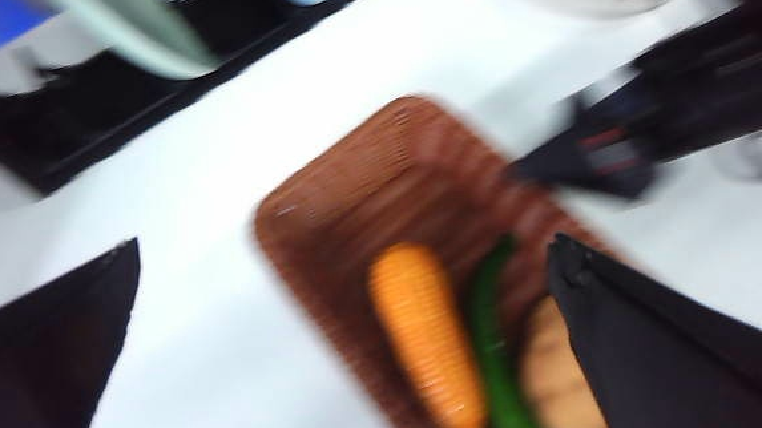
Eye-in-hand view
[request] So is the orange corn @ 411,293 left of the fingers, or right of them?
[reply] Right
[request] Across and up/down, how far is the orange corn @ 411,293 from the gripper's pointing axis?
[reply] 4.6 cm to the right, then 18.2 cm down
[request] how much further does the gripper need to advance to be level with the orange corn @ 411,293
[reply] 24.5 cm
